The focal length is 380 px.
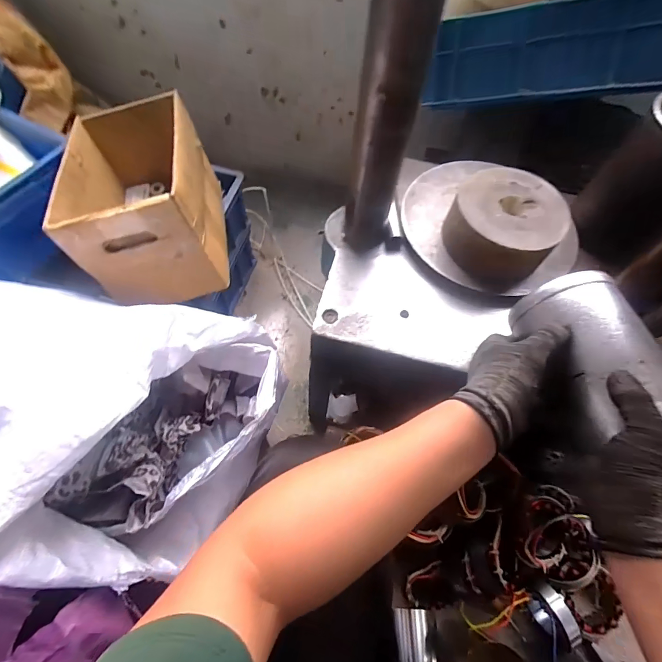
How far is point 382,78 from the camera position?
0.361 meters

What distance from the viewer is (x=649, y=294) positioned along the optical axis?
48.9 centimetres

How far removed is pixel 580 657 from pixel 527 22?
1076 mm

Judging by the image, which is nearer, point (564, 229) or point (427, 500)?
point (427, 500)

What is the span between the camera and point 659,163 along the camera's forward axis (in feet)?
1.694

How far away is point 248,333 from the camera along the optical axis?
24.85 inches

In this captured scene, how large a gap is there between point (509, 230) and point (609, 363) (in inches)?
7.66

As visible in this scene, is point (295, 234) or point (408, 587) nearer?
point (408, 587)

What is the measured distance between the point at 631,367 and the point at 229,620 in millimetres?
404

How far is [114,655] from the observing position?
22.3 centimetres

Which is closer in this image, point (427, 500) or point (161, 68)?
point (427, 500)

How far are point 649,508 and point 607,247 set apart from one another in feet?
1.483

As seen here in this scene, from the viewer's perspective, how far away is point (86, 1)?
93.4cm

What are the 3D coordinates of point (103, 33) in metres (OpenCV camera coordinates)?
(-0.593, -0.777, 0.980)

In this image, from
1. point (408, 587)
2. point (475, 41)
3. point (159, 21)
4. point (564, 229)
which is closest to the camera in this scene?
point (564, 229)

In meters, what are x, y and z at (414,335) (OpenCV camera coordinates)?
(0.112, 0.007, 0.502)

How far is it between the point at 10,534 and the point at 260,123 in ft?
3.593

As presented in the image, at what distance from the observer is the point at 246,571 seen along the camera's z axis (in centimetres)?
27.7

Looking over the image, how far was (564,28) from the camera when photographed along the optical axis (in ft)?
1.777

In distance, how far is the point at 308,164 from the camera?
1147 millimetres

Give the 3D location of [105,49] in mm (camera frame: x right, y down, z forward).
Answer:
(-606, -756, 1009)

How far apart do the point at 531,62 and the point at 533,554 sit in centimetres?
78.6

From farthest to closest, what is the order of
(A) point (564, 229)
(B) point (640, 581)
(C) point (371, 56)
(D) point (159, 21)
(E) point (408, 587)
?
(D) point (159, 21) > (E) point (408, 587) > (A) point (564, 229) > (C) point (371, 56) > (B) point (640, 581)
